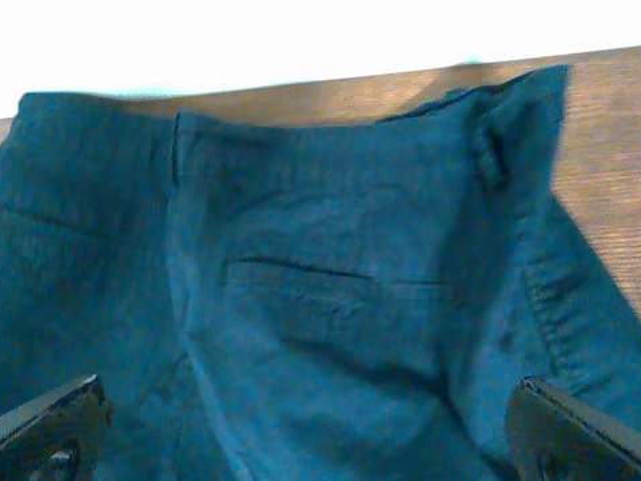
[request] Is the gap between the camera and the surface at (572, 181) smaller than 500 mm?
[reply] yes
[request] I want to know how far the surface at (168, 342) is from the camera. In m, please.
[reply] around 0.29 m
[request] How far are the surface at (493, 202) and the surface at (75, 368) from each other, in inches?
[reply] around 12 in
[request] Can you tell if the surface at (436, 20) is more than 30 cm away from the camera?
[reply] no
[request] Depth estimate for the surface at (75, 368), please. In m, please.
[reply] around 0.29 m
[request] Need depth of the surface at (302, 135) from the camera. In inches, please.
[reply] around 11 in
